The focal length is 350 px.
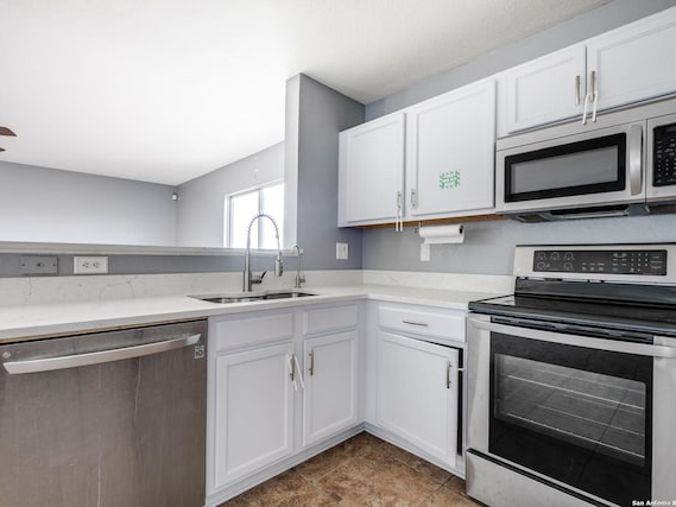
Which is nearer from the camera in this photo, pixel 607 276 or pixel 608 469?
pixel 608 469

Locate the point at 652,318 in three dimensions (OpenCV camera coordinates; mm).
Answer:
(1101, 228, 1167)

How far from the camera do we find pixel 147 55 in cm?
240

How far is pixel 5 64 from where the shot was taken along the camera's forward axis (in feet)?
8.49

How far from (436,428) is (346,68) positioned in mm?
2284

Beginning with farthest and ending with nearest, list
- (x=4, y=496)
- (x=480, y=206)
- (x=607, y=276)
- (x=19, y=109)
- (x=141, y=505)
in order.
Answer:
1. (x=19, y=109)
2. (x=480, y=206)
3. (x=607, y=276)
4. (x=141, y=505)
5. (x=4, y=496)

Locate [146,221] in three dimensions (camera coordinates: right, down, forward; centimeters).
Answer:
(-353, -59, 664)

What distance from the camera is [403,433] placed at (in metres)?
1.87

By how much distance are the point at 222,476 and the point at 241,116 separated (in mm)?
3113

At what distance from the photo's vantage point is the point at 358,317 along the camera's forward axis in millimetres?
2053

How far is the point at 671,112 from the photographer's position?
125cm

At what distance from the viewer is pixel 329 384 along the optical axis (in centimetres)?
192

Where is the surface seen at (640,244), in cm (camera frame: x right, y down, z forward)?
(139, -4, 154)

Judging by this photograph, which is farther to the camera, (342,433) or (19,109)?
(19,109)

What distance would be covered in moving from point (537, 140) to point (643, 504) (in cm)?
145

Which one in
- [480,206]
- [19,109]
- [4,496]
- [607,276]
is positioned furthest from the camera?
[19,109]

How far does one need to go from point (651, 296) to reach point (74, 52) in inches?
141

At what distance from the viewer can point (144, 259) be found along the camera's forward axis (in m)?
1.86

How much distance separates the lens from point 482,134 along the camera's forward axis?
72.5 inches

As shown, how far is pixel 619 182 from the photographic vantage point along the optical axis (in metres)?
1.37

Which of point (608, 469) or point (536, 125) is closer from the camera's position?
point (608, 469)

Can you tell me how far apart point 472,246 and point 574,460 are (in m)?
1.23

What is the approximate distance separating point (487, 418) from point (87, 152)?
563 centimetres
